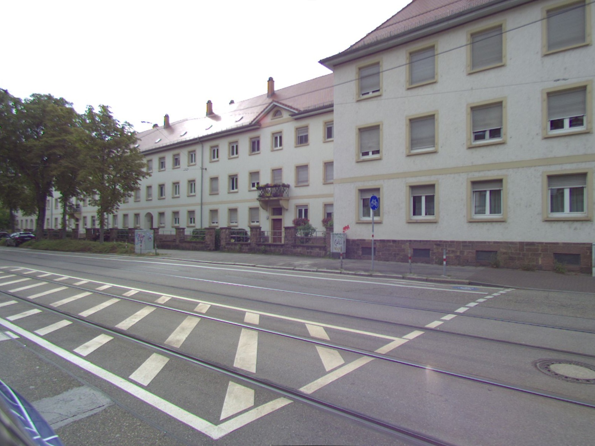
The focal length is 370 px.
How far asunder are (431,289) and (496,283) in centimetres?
303

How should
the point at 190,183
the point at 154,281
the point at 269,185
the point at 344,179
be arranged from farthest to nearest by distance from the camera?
1. the point at 190,183
2. the point at 269,185
3. the point at 344,179
4. the point at 154,281

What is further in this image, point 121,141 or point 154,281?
point 121,141

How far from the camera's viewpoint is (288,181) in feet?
96.4

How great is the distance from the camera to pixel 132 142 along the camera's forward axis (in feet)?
93.9

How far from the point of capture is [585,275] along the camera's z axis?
12.4m

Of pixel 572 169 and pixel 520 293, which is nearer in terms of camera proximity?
pixel 520 293

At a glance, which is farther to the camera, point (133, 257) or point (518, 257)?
point (133, 257)

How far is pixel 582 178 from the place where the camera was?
1269 centimetres

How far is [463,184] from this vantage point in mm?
15164

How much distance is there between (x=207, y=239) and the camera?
85.3 ft

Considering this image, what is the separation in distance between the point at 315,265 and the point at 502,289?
7961 mm

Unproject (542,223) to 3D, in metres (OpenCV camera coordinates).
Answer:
(9.09, 0.03, 13.34)

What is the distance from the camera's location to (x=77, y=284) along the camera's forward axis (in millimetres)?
11124

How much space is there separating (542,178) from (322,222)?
15508 mm

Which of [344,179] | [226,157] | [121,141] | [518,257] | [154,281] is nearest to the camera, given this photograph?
[154,281]

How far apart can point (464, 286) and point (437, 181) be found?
5.46m

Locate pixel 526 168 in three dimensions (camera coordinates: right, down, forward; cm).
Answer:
(870, -199, 1369)

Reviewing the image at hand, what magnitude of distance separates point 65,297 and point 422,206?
13.8 metres

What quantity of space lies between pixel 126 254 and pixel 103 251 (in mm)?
2291

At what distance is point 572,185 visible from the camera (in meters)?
12.9

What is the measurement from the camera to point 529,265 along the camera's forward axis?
13367 millimetres

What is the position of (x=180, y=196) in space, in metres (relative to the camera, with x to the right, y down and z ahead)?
(-12.02, -2.71, 38.90)
